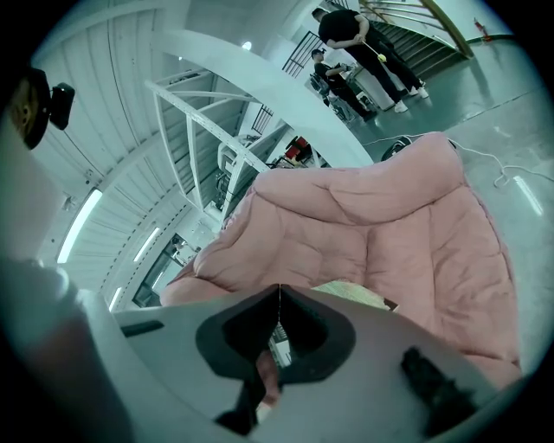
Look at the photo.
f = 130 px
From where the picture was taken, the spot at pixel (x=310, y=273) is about 38.6 cm away.
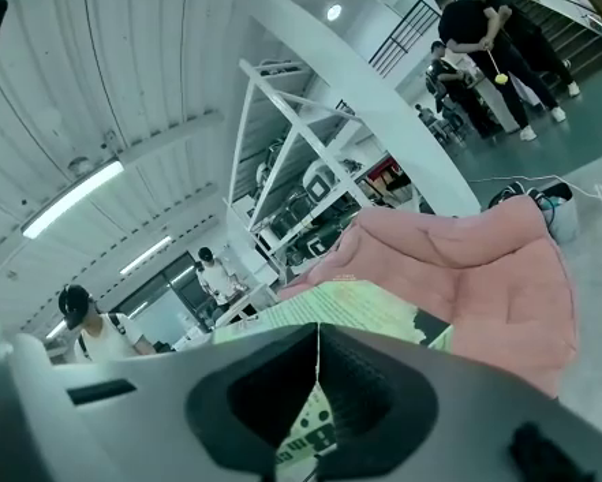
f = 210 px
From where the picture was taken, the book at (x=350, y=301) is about 25.1 cm away.
